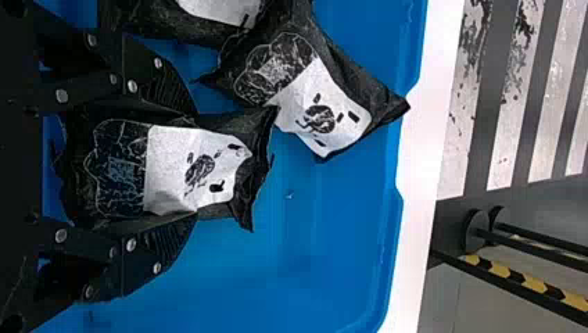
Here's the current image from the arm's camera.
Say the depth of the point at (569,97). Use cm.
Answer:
276.1 cm or so.
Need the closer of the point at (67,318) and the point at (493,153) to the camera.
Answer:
The point at (67,318) sits closer.
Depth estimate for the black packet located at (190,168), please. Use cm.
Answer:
Depth: 17.4 cm.
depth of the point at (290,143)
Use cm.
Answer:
25.7 cm.
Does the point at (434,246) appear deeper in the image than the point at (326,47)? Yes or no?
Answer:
yes
